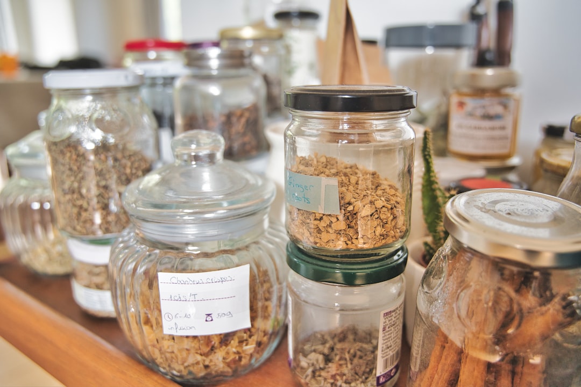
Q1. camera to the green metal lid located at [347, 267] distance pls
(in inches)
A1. around 13.9 in

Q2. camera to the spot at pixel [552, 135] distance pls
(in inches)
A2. around 19.9 in

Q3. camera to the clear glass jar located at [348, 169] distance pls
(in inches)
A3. around 13.4 in

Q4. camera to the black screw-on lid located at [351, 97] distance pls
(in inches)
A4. around 12.6 in

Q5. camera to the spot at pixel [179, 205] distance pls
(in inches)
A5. around 14.8 in

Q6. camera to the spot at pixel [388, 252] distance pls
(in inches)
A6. around 14.1 in

